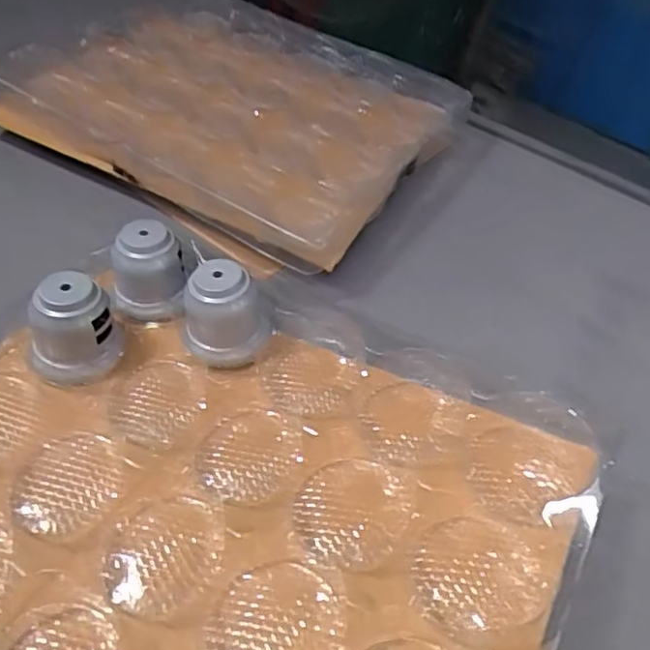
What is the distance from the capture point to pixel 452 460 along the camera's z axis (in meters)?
0.518

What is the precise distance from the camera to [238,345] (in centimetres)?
60.7

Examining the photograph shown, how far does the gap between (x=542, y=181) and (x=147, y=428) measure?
68.0cm

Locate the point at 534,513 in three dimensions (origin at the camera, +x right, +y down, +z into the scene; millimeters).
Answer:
(165, 148, 478)

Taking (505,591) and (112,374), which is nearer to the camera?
(505,591)

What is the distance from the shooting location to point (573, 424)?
1.729 ft

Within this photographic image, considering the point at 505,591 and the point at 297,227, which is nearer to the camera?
the point at 505,591

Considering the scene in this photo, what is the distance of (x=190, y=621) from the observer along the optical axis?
1.425 ft

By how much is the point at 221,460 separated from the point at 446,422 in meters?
0.203

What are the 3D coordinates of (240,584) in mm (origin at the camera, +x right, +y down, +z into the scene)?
(-63, 195, 453)

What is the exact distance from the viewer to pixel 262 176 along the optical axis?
728mm

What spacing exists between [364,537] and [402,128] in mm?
608

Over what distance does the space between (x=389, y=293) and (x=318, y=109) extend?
1.048ft

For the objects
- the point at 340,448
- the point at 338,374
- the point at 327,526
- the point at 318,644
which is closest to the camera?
the point at 318,644

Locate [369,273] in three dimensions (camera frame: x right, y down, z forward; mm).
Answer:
(56, -65, 748)

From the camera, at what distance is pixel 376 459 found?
0.528 meters

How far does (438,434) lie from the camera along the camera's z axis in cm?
53.8

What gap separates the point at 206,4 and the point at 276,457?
952mm

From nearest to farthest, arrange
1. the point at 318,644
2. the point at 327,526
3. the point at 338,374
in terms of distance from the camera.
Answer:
the point at 318,644, the point at 327,526, the point at 338,374

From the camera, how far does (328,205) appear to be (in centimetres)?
72.7

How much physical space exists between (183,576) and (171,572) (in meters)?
0.010

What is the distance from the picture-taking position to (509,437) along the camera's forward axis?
0.529 m
